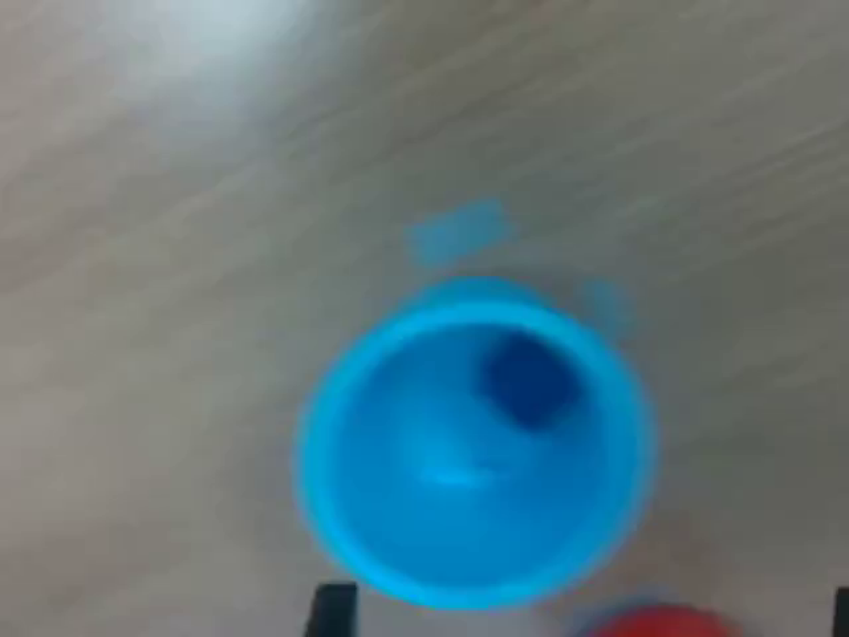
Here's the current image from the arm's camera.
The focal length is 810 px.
In camera coordinates, the blue cup has a depth of 313 millimetres.
The breadth of the blue cup is about 106 millimetres.
